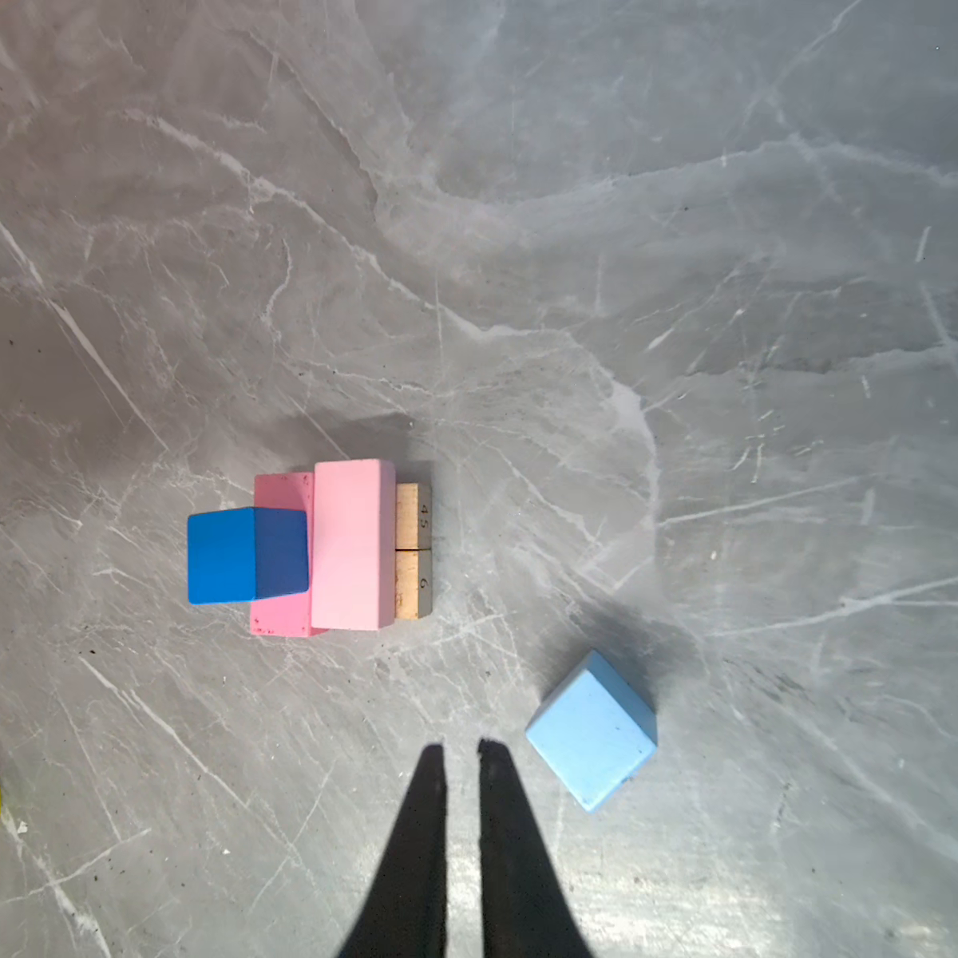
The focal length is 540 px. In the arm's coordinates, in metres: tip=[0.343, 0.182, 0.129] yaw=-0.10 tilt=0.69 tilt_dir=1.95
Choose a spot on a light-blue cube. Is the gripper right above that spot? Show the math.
Light-blue cube: at (593, 728)
Going straight down, the gripper lands at: (568, 649)
Gap right in the image ~ 0.013 m
Gap up in the image ~ -0.017 m
Image right, in the arm's axes = (cos(yaw), sin(yaw)) = (cos(-0.10), sin(-0.10)) = (0.995, -0.100)
Image up, in the arm's axes = (-sin(yaw), cos(yaw)) = (0.100, 0.995)
Move = gap right * image right + gap up * image up = 0.013 * (0.995, -0.100) + (-0.017) * (0.100, 0.995) = (0.011, -0.018) m
New position = tip + move = (0.343, 0.182) + (0.011, -0.018) = (0.354, 0.164) m
Length of the move = sqrt(0.011**2 + (-0.018)**2) = 0.021 m
Lined up (within 0.02 m)? 0.021 >= 0.02, so no
